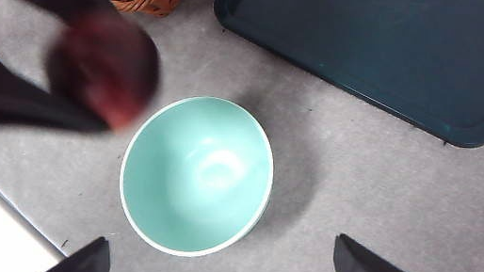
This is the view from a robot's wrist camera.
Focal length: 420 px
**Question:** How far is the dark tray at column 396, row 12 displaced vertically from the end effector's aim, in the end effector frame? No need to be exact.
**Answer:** Up 5 centimeters.

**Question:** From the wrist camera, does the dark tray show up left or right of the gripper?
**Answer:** Right.

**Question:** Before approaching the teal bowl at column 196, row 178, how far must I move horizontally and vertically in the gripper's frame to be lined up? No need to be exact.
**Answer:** Left 2 centimeters / down 9 centimeters.

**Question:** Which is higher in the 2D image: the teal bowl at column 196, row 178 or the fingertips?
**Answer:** The teal bowl at column 196, row 178.

